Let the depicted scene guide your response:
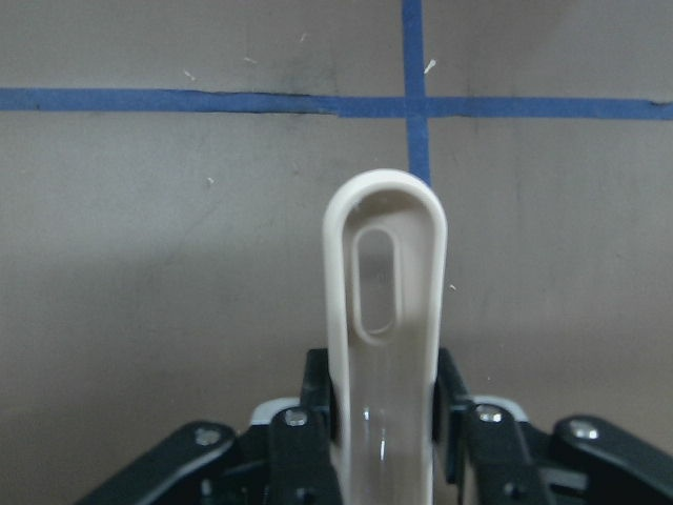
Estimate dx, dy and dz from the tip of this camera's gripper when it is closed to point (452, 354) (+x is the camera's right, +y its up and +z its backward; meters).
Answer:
(0.040, -0.010, -0.076)

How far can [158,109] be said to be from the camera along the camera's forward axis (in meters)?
0.22

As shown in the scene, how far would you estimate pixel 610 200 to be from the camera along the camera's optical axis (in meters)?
0.24

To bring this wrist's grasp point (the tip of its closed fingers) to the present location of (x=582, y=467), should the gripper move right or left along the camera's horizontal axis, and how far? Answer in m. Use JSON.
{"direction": "right", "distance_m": 0.037}

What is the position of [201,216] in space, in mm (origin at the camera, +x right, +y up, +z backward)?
(-65, 16, -222)

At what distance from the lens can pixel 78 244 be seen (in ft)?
0.71

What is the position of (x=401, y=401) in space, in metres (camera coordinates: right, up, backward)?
(0.017, -0.045, -0.147)

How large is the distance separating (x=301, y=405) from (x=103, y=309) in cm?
13.9

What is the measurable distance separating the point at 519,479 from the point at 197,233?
177mm

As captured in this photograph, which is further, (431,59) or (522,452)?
(431,59)

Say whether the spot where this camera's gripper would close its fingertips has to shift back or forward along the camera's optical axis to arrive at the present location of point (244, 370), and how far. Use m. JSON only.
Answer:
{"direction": "forward", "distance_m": 0.065}

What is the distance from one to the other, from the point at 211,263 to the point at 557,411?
0.594ft

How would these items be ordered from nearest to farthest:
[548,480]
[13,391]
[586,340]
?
1. [548,480]
2. [13,391]
3. [586,340]

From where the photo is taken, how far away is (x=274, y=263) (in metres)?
0.23

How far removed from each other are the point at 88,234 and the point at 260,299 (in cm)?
8.0

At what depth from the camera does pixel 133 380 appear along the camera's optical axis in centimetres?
21.8

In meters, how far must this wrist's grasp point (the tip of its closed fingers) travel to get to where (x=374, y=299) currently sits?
0.07

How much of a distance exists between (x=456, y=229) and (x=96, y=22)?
188mm

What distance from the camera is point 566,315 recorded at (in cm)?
24.1

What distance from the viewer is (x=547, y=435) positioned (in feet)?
0.36

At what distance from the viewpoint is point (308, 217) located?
0.23 metres

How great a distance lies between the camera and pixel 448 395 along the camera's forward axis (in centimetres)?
12.7

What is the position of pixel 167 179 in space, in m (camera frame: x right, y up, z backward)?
(-0.079, 0.032, -0.220)

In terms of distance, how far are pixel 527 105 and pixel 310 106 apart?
0.10 meters

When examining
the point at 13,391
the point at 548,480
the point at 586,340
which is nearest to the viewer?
the point at 548,480

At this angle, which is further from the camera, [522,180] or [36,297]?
[522,180]
